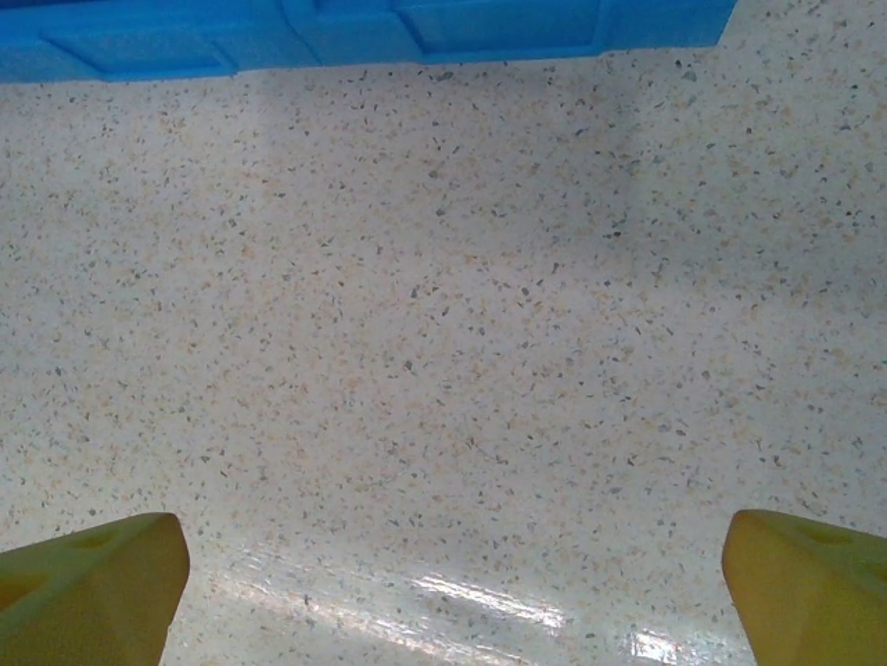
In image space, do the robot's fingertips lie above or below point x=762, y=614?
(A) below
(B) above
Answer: (B) above
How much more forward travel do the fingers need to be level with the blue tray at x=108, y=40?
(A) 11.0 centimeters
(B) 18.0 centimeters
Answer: (B) 18.0 centimeters
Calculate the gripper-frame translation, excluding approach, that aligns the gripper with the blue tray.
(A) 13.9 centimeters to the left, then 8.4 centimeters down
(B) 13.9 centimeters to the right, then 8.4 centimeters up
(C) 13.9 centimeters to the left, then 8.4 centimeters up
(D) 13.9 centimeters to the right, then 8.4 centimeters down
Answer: (C) 13.9 centimeters to the left, then 8.4 centimeters up
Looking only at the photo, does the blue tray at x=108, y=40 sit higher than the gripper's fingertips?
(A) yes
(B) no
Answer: (A) yes
